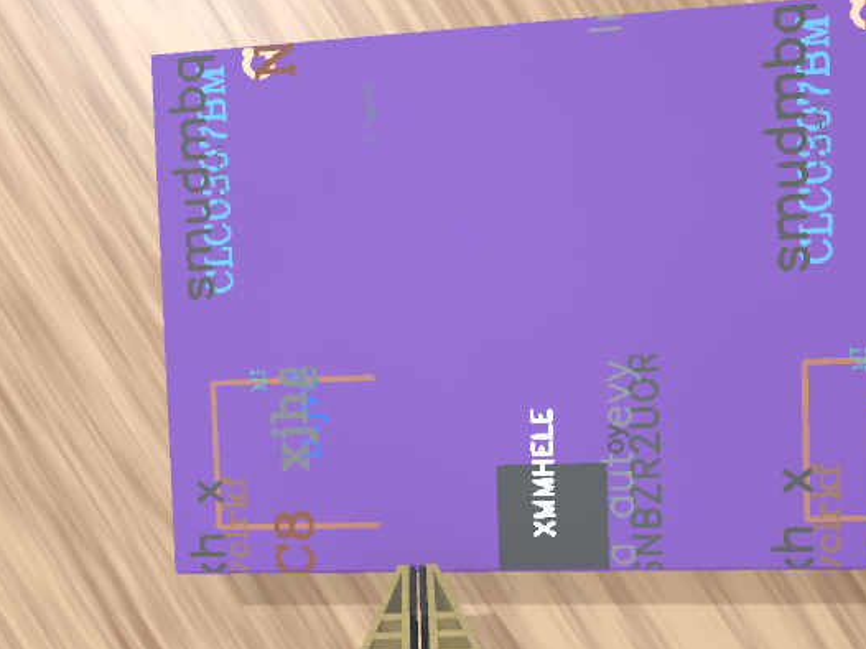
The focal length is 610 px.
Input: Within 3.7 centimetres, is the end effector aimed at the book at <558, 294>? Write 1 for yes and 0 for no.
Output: 0
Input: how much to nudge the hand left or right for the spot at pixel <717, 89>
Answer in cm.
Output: right: 7.1 centimetres
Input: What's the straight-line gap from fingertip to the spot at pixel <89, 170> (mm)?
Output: 151 millimetres
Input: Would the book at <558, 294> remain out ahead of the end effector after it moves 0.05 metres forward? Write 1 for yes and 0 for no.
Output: 0
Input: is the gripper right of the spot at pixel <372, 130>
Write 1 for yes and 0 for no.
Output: 1
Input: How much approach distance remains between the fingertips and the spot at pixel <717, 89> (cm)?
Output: 5.0 centimetres
